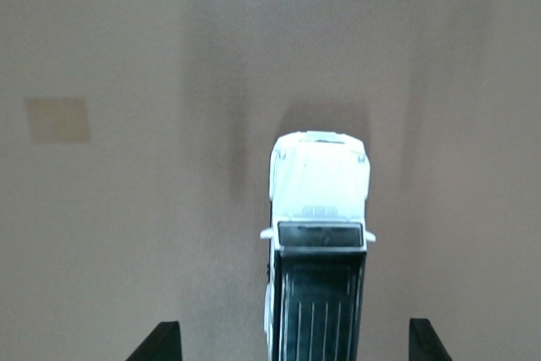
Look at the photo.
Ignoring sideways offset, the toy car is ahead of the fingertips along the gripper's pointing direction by 1.6 cm.
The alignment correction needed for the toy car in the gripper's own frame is 0.8 cm right and 3.7 cm up.
